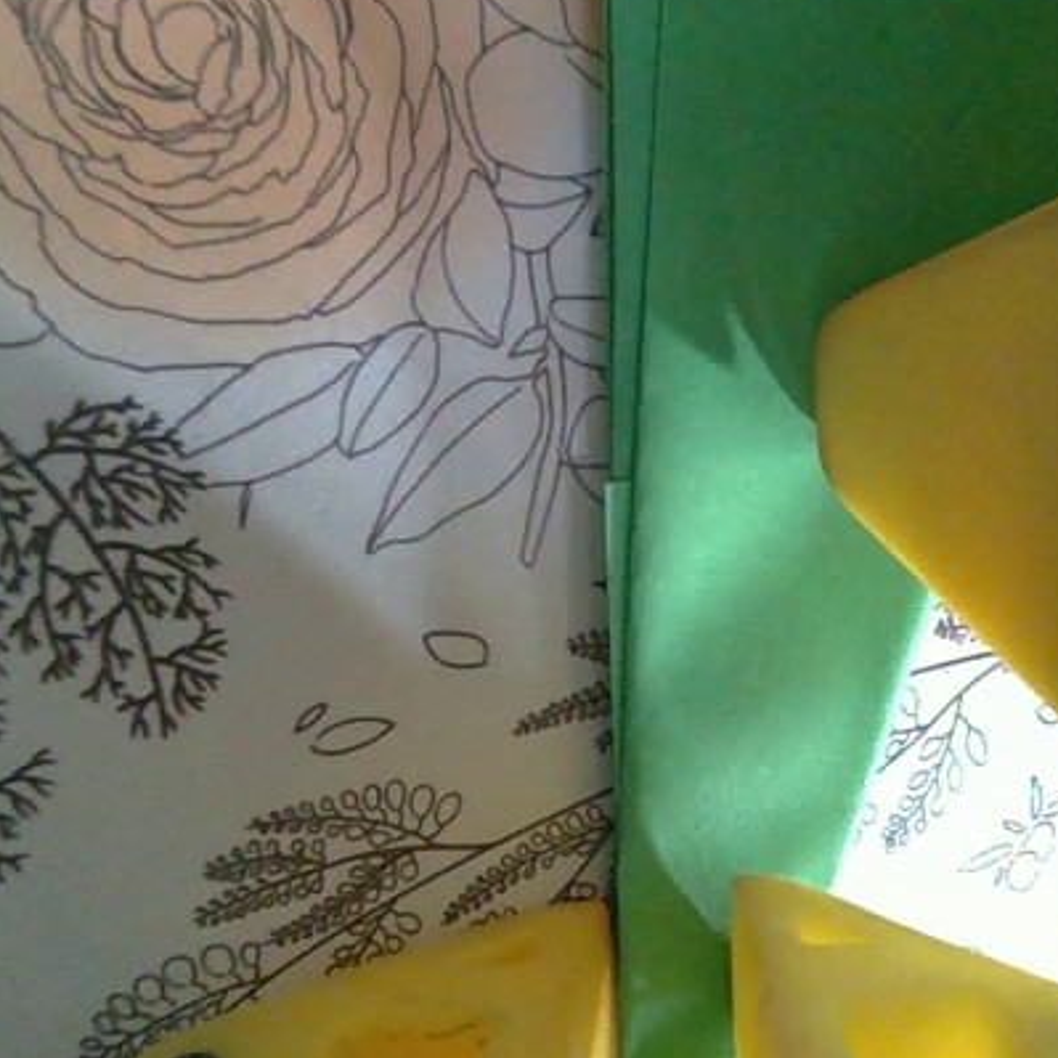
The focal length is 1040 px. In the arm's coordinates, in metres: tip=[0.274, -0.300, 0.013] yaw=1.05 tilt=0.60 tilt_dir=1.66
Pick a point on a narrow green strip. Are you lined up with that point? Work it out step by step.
Narrow green strip: pixel (847, 155)
Going straight down, the gripper lands at: (660, 933)
Offset right in the picture: about 0.017 m
Offset up in the picture: about 0.069 m
Picture right, in the arm's axes = (cos(yaw), sin(yaw)) = (cos(1.05), sin(1.05)) = (0.498, 0.867)
Picture up, in the arm's axes = (-sin(yaw), cos(yaw)) = (-0.867, 0.498)
Move = offset right * picture right + offset up * picture up = 0.017 * (0.498, 0.867) + 0.069 * (-0.867, 0.498) = (-0.051, 0.049) m
New position = tip + move = (0.274, -0.300) + (-0.051, 0.049) = (0.223, -0.251) m
Length of the move = sqrt((-0.051)^2 + 0.049^2) = 0.071 m
Lined up (within 0.02 m)? 0.071 >= 0.02, so no
